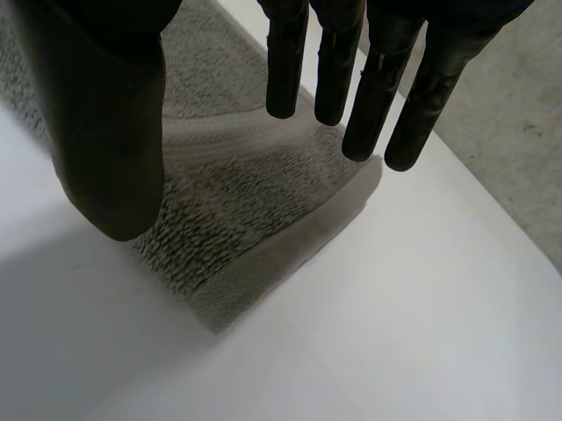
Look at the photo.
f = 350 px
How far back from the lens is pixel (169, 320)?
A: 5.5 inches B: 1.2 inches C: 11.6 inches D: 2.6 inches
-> A: 5.5 inches
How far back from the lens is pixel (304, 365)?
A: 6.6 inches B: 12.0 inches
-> A: 6.6 inches
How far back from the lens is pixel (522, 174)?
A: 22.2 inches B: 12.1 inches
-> A: 22.2 inches
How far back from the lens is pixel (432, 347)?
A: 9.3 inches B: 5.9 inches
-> A: 9.3 inches
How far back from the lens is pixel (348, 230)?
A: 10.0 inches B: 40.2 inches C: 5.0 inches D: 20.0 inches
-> A: 10.0 inches
